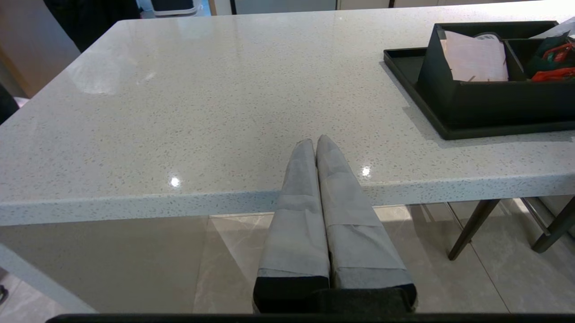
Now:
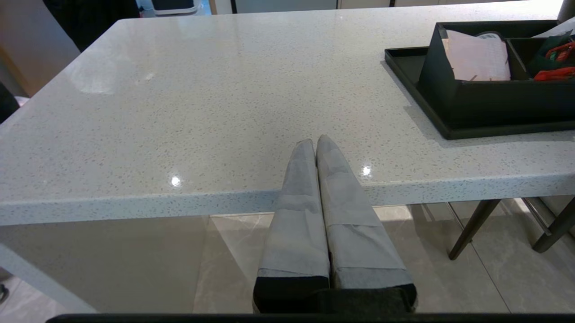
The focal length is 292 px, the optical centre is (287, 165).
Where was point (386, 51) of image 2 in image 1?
[385, 52]
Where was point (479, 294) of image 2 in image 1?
[479, 294]
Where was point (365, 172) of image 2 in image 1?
[364, 172]
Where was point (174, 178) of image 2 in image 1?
[174, 179]
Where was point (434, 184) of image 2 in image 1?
[432, 184]
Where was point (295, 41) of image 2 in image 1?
[295, 41]
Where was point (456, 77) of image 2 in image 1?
[454, 78]
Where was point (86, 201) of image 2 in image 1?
[85, 201]
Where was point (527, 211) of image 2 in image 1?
[526, 211]
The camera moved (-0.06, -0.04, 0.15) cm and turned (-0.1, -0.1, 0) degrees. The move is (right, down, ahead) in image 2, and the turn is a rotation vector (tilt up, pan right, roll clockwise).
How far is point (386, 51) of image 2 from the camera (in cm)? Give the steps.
Same point in image 1: (385, 52)
Lens distortion: small
Without the rotation = (385, 52) rotated by (0.1, 0.1, 0) degrees = (386, 51)
Disparity in x = 386 - 386 = 0 px, too small to triangulate
Depth ≈ 52.5 cm
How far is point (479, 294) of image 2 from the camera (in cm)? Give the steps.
Same point in image 1: (479, 294)
Lens distortion: small
Without the rotation = (479, 294) rotated by (0.1, 0.1, 0) degrees = (480, 294)
Disparity in x = 480 - 479 = 1 px, too small to triangulate
Depth ≈ 105.5 cm
